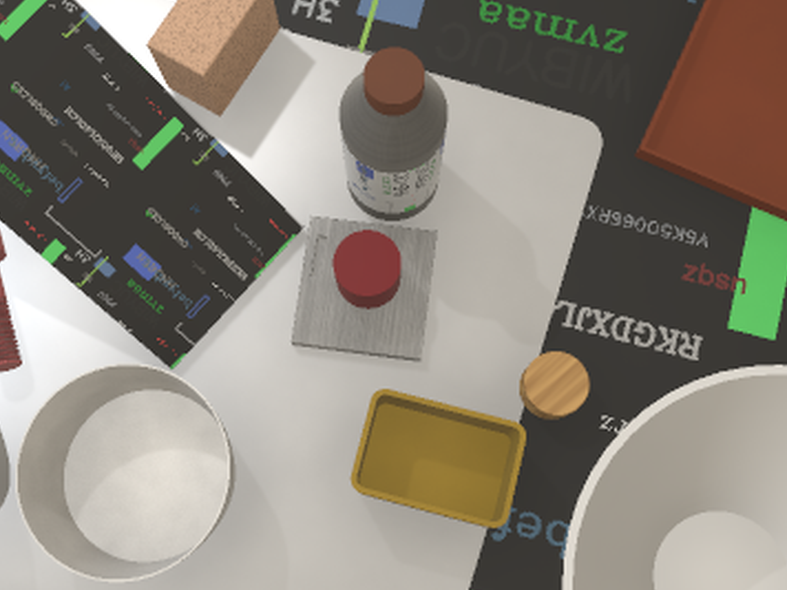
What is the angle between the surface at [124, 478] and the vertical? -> 90 degrees
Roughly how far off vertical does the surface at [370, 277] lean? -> 90 degrees
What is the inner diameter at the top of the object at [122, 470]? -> 11.2 centimetres
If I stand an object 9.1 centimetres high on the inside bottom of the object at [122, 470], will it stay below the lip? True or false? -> false
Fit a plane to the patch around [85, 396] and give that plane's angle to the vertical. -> 7 degrees
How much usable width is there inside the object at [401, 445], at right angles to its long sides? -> 5.2 centimetres
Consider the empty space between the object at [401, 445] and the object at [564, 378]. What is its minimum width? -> 1.7 centimetres
